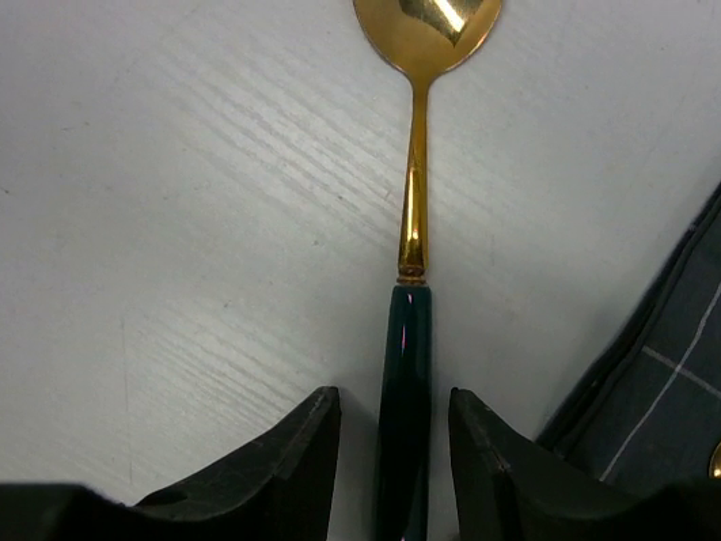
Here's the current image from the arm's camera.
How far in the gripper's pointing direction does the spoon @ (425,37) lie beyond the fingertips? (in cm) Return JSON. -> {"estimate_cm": 6.4}
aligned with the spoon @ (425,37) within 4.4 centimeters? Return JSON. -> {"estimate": false}
